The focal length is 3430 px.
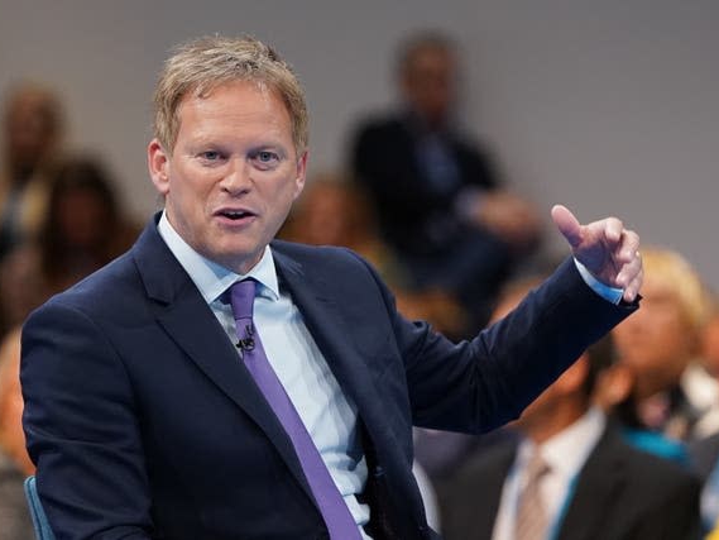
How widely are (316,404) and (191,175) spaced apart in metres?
0.43

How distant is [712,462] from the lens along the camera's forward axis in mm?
9535

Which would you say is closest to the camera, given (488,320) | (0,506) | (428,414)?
(428,414)

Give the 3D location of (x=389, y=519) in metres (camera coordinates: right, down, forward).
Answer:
(0.05, 0.37, 5.14)

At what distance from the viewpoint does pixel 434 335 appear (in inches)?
221

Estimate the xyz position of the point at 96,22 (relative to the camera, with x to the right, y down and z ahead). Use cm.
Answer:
(-130, -123, 1700)

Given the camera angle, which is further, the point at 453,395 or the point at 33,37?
the point at 33,37

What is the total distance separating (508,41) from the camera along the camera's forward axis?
50.8 feet

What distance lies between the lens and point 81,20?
672 inches

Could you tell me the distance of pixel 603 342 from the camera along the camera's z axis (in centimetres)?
891

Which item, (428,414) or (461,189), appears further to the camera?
(461,189)

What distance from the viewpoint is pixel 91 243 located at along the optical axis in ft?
48.7

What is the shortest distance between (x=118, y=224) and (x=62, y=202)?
317 millimetres

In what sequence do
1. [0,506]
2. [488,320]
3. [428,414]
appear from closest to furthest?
[428,414], [0,506], [488,320]

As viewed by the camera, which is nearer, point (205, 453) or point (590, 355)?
point (205, 453)

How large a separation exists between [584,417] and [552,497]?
0.27 metres

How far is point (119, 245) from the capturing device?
14.9 metres

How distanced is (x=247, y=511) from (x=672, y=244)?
10203 mm

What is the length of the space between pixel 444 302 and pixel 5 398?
2999mm

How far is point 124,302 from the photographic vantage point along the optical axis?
489 cm

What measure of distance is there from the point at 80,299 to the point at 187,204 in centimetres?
23

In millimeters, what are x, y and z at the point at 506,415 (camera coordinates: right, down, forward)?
(236, 234, 5536)

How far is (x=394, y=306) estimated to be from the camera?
18.3 ft
